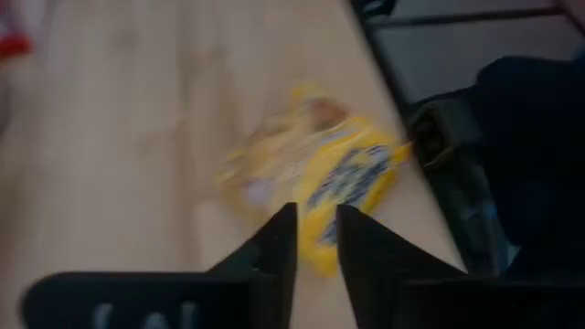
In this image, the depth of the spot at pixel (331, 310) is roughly 21.1 centimetres.
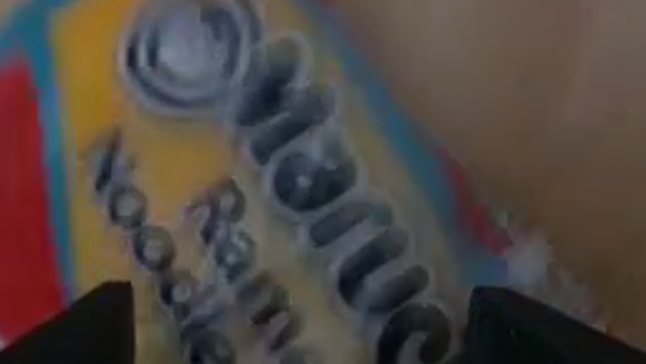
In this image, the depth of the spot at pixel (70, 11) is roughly 12.5 centimetres.
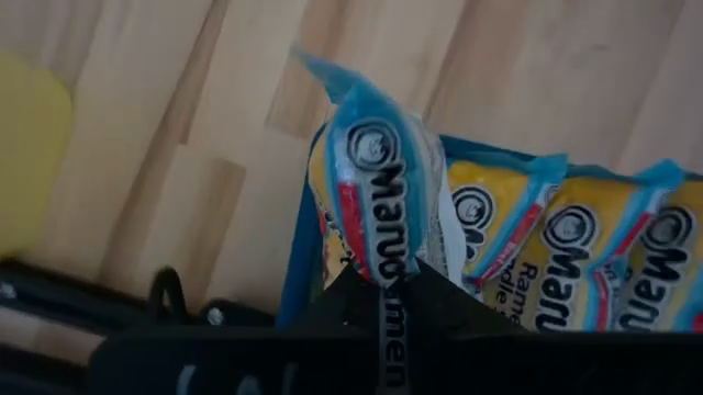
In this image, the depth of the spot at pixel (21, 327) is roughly 21.3 centimetres.
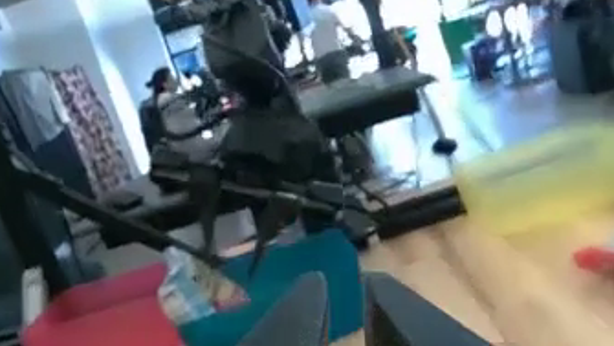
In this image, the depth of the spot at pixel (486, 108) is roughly 441.3 centimetres.
